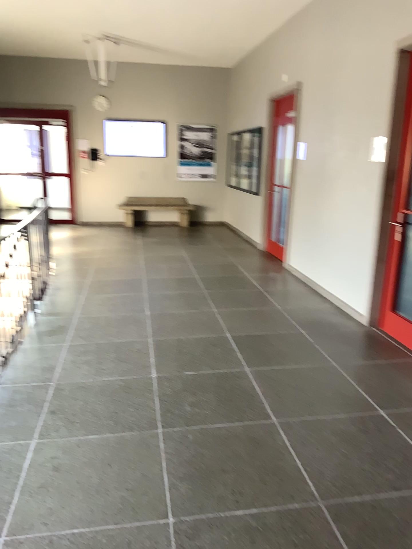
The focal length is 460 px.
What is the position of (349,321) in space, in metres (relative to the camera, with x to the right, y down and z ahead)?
(1.38, 0.47, 4.41)

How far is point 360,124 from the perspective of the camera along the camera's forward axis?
4.38 metres

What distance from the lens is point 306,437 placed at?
258 cm

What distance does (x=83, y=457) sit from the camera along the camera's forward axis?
93.6 inches

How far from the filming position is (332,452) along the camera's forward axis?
245 centimetres

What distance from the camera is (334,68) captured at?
4.82 m

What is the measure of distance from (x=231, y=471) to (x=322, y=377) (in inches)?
49.2

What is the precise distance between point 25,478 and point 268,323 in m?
2.61

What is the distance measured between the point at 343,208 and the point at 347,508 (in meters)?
3.25

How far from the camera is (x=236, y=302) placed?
4.92 metres

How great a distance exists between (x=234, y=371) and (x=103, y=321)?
151 cm

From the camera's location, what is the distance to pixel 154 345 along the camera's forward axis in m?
3.78

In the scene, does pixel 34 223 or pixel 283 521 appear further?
pixel 34 223

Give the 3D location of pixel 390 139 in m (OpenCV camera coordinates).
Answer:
(1.55, -1.13, 3.88)

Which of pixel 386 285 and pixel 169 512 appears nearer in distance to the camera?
pixel 169 512

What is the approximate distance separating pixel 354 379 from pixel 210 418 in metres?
1.15

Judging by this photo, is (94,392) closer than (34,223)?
Yes

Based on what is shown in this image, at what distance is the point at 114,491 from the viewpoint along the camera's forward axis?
2137 millimetres

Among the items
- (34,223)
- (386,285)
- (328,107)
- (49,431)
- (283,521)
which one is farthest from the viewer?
(328,107)

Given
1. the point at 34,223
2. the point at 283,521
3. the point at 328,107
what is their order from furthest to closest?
the point at 328,107
the point at 34,223
the point at 283,521

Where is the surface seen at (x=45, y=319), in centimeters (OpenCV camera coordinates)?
(-152, 44, 430)

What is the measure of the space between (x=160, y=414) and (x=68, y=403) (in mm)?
601

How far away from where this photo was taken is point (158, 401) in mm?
2932
